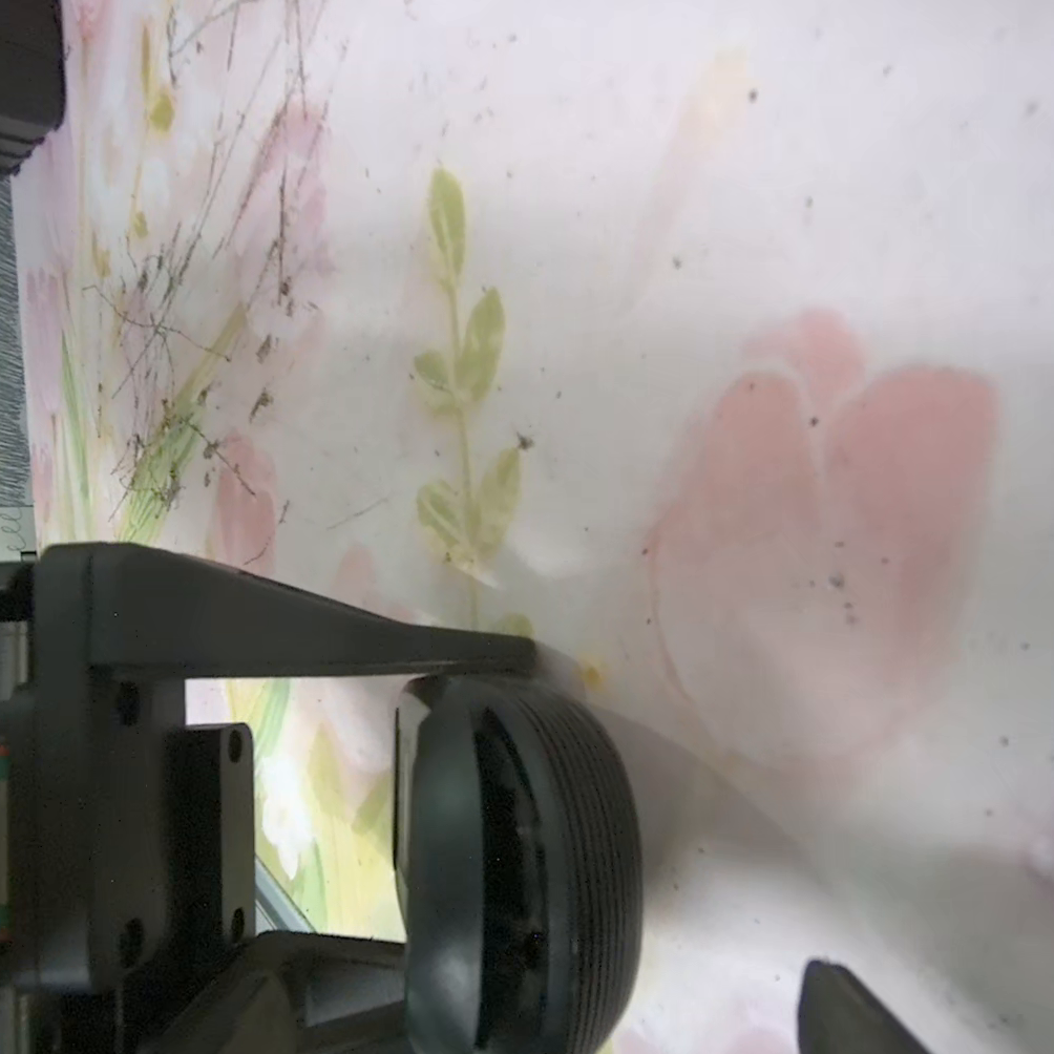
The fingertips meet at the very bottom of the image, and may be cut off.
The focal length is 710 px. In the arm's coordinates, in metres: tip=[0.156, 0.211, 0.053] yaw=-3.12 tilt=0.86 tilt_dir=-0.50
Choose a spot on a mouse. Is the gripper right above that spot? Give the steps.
Mouse: at (554, 867)
Spot straight below the gripper: (622, 962)
Gap right in the picture ≈ -0.005 m
Gap up in the picture ≈ 0.015 m
Picture right, in the arm's axes = (cos(yaw), sin(yaw)) = (cos(-3.12), sin(-3.12)) = (-1.000, -0.022)
Picture up, in the arm's axes = (-sin(yaw), cos(yaw)) = (0.022, -1.000)
Move = gap right × picture right + gap up × picture up = -0.005 × (-1.000, -0.022) + 0.015 × (0.022, -1.000) = (0.005, -0.015) m
Goal = tip + move = (0.156, 0.211) + (0.005, -0.015) = (0.161, 0.196) m
Distance to move = √(0.005² + (-0.015)²) = 0.016 m
Lined up (within 0.02 m)? 0.016 < 0.02, so yes
